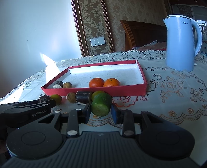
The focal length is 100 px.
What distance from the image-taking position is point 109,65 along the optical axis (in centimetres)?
38.8

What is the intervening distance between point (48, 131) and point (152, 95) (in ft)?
0.726

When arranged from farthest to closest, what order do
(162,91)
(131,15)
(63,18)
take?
(131,15) > (63,18) > (162,91)

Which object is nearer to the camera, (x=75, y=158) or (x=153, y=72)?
(x=75, y=158)

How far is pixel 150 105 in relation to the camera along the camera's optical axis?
0.590 ft

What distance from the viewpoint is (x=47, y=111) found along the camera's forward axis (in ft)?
0.474

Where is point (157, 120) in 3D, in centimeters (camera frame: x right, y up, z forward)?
(4.8, -3.3, 6.7)

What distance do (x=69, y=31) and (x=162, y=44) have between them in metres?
1.380

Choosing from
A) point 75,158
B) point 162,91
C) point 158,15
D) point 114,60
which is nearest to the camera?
point 75,158

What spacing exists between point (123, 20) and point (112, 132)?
138.8cm

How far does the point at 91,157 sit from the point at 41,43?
1050 mm

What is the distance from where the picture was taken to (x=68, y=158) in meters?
0.034

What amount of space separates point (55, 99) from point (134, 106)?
0.642ft

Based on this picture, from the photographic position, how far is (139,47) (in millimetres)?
1196

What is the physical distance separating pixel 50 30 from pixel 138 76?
94.5 centimetres

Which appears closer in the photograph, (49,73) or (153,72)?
(153,72)

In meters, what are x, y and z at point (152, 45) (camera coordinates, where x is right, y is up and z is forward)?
(0.767, 0.541, 1.189)

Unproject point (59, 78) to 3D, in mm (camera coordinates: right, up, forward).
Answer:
(-169, 13, 376)

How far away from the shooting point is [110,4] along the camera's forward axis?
0.960m

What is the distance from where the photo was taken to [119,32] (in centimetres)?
115.8

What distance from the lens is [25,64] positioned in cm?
76.9

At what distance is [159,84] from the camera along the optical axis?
0.781 feet
